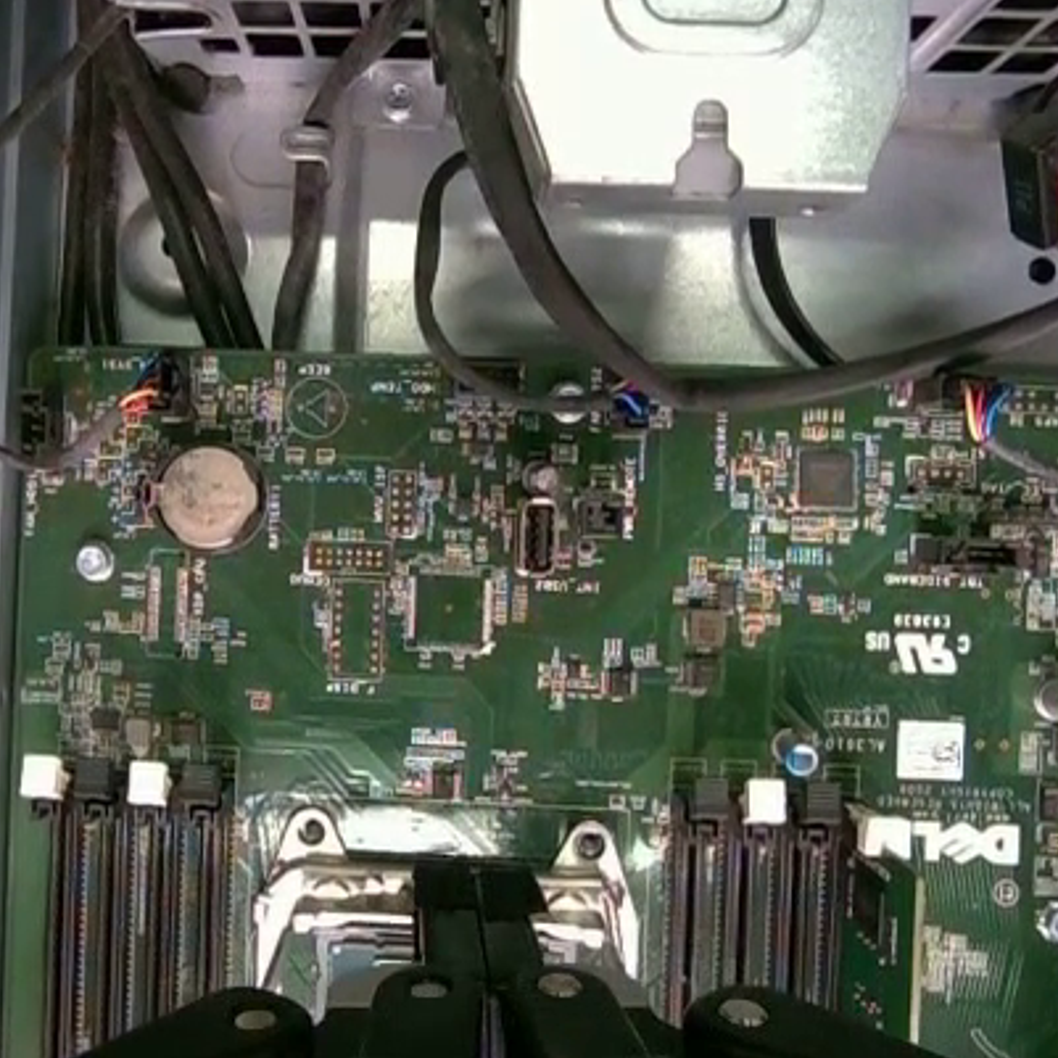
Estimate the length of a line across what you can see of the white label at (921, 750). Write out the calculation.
Real span ~ 1.3 cm
Edge pixels: (898, 750), (964, 750)
Apparent span = 964 - 898 = 66 px
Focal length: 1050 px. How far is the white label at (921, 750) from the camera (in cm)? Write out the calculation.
Distance = focal length * real span / apparent span = 1050 * 1.3 / 66 = 20.7 cm
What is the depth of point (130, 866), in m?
0.208
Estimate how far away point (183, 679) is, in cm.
21.2
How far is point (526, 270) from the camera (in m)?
0.148
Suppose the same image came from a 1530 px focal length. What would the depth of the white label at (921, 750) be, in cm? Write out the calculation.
Distance = focal length * real span / apparent span = 1530 * 1.3 / 66 = 30.1 cm
